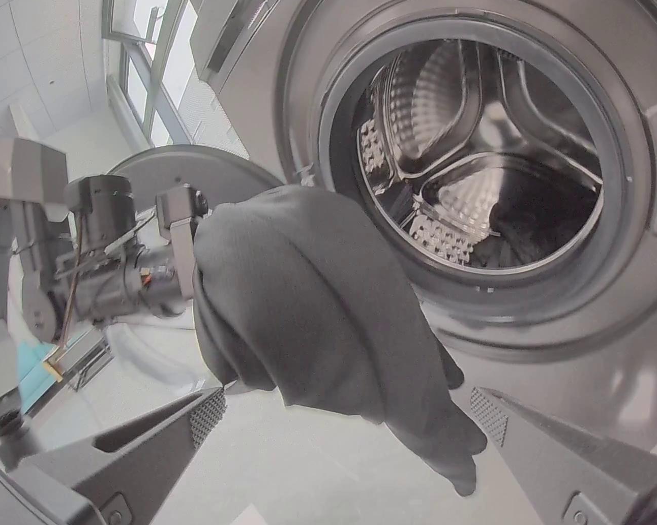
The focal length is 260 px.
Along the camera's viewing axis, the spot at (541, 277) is 0.253 m out.
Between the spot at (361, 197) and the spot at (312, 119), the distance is 0.137 m.
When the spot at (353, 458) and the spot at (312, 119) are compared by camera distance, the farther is the spot at (353, 458).
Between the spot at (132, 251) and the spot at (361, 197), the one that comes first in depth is the spot at (132, 251).
